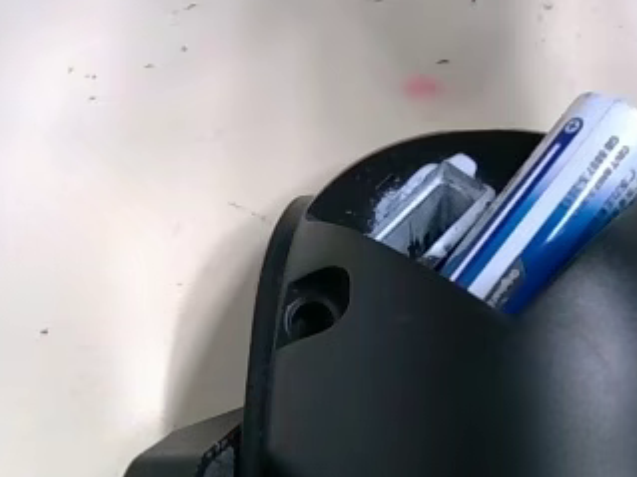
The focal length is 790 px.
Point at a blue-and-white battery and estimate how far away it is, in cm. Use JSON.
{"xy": [604, 154], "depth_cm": 9.4}
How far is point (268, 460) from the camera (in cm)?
8.0
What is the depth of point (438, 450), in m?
0.08
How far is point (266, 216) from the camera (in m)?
0.12
